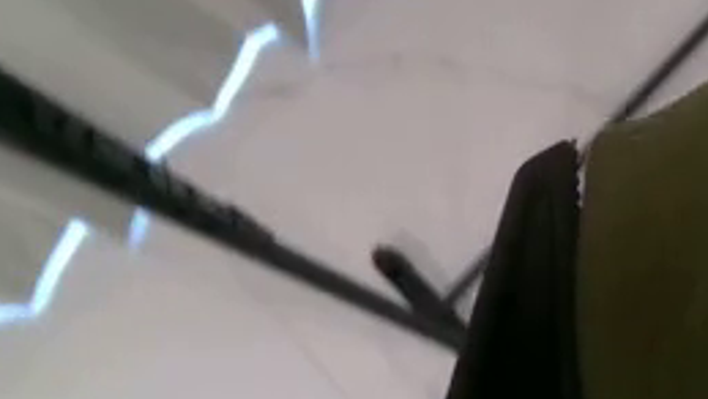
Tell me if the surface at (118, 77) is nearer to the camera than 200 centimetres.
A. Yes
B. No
A.
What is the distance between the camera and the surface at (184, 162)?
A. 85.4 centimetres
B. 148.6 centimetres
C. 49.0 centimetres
B.
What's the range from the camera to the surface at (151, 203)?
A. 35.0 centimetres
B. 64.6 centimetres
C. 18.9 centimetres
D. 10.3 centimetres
B.
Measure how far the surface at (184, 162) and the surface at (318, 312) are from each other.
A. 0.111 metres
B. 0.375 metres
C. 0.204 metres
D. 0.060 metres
B.
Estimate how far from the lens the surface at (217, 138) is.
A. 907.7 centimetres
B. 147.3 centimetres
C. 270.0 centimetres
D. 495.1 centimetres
B.
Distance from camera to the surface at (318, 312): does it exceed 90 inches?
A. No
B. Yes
A.
